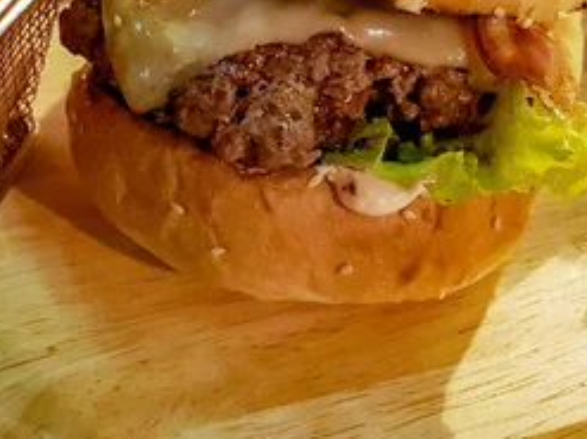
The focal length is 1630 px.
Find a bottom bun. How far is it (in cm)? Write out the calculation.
Location: (276, 219)
Opposite edges: (77, 167), (490, 271)
Size in pixels = sqrt((490 - 77)^2 + (271 - 167)^2) = 426 px
True size: about 9.6 cm
Distance = focal length * true size / size in pixels = 1630 * 9.6 / 426 = 36.7 cm
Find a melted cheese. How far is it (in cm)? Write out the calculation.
Location: (241, 22)
Opposite edges: (103, 22), (464, 27)
Size in pixels = sqrt((464 - 103)^2 + (27 - 22)^2) = 361 px
True size: about 8.3 cm
Distance = focal length * true size / size in pixels = 1630 * 8.3 / 361 = 37.5 cm
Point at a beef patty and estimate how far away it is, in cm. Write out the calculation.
Location: (291, 91)
Opposite edges: (62, 43), (481, 119)
Size in pixels = sqrt((481 - 62)^2 + (119 - 43)^2) = 426 px
True size: about 9.6 cm
Distance = focal length * true size / size in pixels = 1630 * 9.6 / 426 = 36.7 cm
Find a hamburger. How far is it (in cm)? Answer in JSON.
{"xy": [341, 41], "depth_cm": 36.8}
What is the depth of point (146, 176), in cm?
37.7
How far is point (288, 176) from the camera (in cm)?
36.5
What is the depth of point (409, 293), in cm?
37.0
